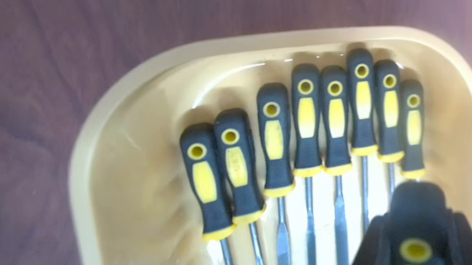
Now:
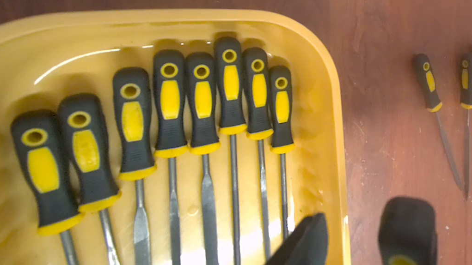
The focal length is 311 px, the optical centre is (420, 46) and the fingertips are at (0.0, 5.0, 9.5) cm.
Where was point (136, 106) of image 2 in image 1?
[277, 125]
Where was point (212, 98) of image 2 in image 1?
[345, 116]
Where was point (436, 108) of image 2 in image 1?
out of view
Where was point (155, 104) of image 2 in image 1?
[293, 121]
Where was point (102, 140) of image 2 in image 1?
[249, 156]
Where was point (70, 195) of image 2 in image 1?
[226, 205]
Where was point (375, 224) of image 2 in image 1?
out of view
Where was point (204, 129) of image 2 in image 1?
[337, 149]
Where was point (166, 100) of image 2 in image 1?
[302, 118]
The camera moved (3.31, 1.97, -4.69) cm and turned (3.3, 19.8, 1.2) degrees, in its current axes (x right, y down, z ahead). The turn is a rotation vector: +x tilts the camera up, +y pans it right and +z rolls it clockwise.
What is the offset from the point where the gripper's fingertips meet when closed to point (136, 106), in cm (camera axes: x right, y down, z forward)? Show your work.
In image 1: (277, 125)
Lens distortion: small
Without the rotation = (277, 125) rotated by (-3.3, -19.8, -1.2) degrees = (112, 175)
Shift in y = 175 - 106 = 69 px
Pixels from centre = 175 - 46 = 129 px
Depth = (focal length · move down - pixels from centre · move ahead) / shift = (311 · 1.97 - 129 · (-4.69)) / 69 = (612.67 - (-605.01)) / 69 = 1217.68 / 69 = 17.6 cm
Right of the camera ≈ -16.1 cm
Down from the camera ≈ 3.2 cm
Offset = (right, down, depth) - fingertips = (-16.1, 3.2, 17.6) - (0.0, 5.0, 9.5) = (-16.1, -1.8, 8.1) cm
Between the fingers? no
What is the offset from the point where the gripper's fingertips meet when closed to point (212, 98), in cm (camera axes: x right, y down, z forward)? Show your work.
In image 1: (345, 116)
Lens distortion: small
Without the rotation = (345, 116) rotated by (-3.3, -19.8, -1.2) degrees = (215, 152)
Shift in y = 152 - 98 = 54 px
Pixels from centre = 152 - 46 = 106 px
Depth = (focal length · move down - pixels from centre · move ahead) / shift = (311 · 1.97 - 106 · (-4.69)) / 54 = (612.67 - (-497.14)) / 54 = 1109.81 / 54 = 20.6 cm
Right of the camera ≈ -13.8 cm
Down from the camera ≈ 3.2 cm
Offset = (right, down, depth) - fingertips = (-13.8, 3.2, 20.6) - (0.0, 5.0, 9.5) = (-13.8, -1.8, 11.1) cm
Between the fingers? no
